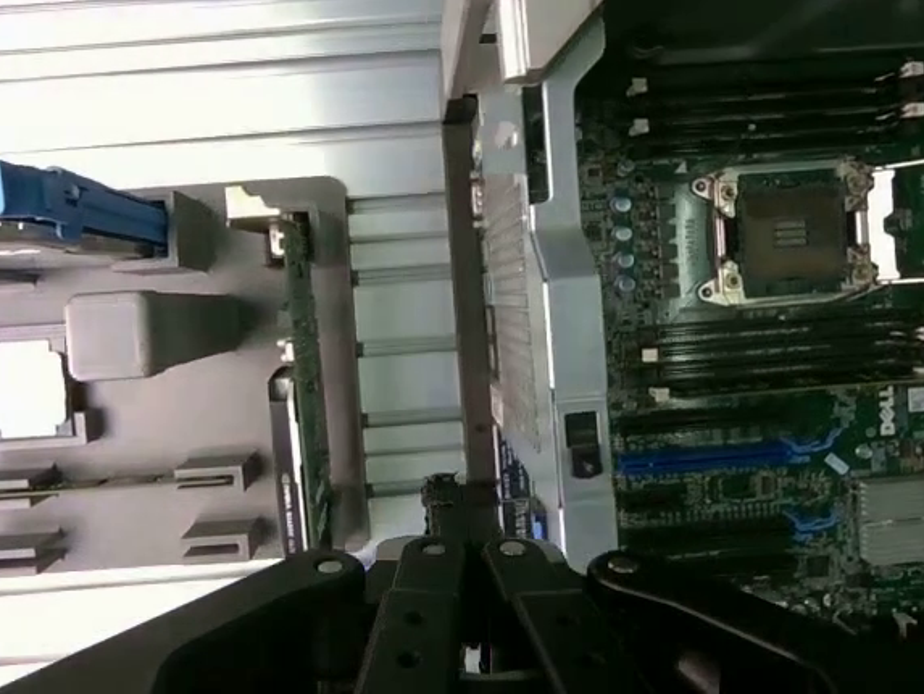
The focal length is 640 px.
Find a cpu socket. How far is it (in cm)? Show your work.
Pixel: (790, 218)
Edge pixels: (713, 238), (867, 228)
Size in the image = √((867 - 713)² + (238 - 228)²) = 154 px
True size ≈ 8.2 cm
Distance from the camera = focal length · true size / size in the image = 640 · 8.2 / 154 = 34.1 cm
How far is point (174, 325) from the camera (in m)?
0.236
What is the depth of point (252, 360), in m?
0.348
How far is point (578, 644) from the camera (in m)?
0.078
